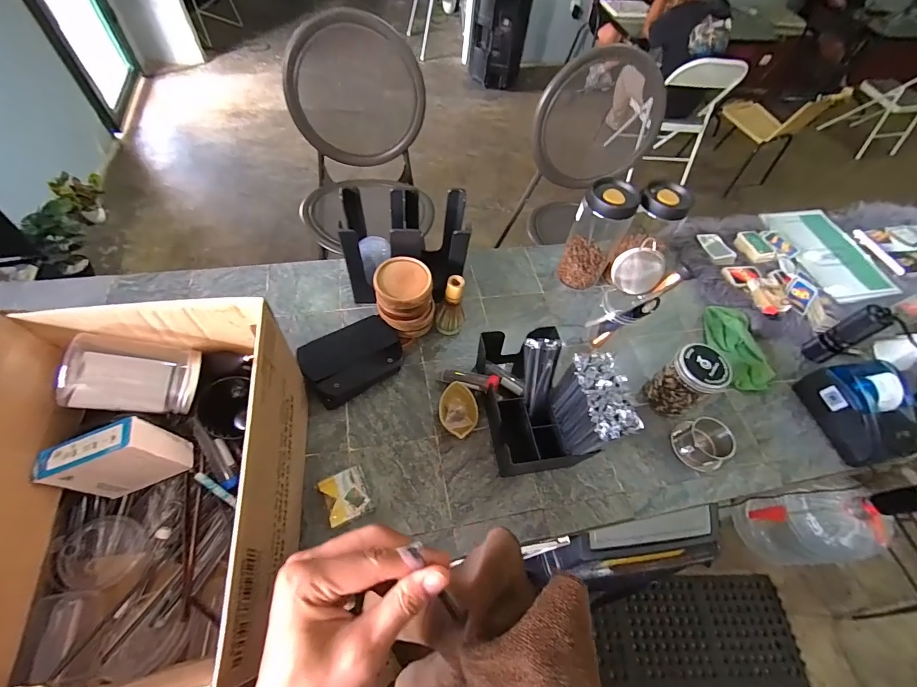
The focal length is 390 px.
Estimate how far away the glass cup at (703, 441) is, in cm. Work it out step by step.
Opposite edges: (670, 443), (736, 444)
True size: about 11.8 cm
Apparent size = sqrt((736 - 670)^2 + (444 - 443)^2) = 66 px
Distance = focal length * true size / apparent size = 390 * 11.8 / 66 = 69.7 cm
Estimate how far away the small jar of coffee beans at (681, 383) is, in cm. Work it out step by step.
Opposite edges: (645, 399), (724, 357)
True size: about 16.3 cm
Apparent size = sqrt((724 - 645)^2 + (399 - 357)^2) = 89 px
Distance = focal length * true size / apparent size = 390 * 16.3 / 89 = 71.4 cm
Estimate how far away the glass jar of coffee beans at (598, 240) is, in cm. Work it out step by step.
Opposite edges: (620, 179), (570, 288)
True size: about 25.6 cm
Apparent size = sqrt((620 - 570)^2 + (288 - 179)^2) = 120 px
Distance = focal length * true size / apparent size = 390 * 25.6 / 120 = 83.2 cm
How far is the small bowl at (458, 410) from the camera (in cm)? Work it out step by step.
Opposite edges: (458, 381), (458, 438)
True size: about 10.0 cm
Apparent size = 438 - 381 = 57 px
Distance = focal length * true size / apparent size = 390 * 10.0 / 57 = 68.4 cm
